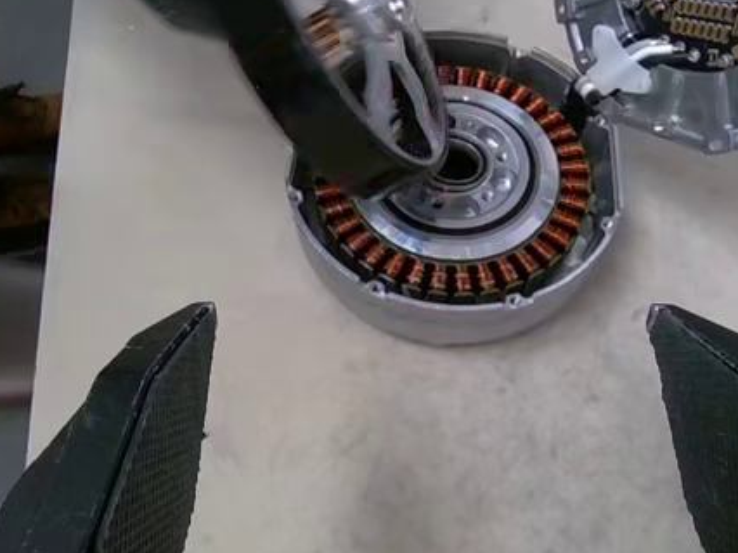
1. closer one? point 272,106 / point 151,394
point 151,394
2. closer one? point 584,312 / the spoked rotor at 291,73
the spoked rotor at 291,73
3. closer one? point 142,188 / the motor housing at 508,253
the motor housing at 508,253
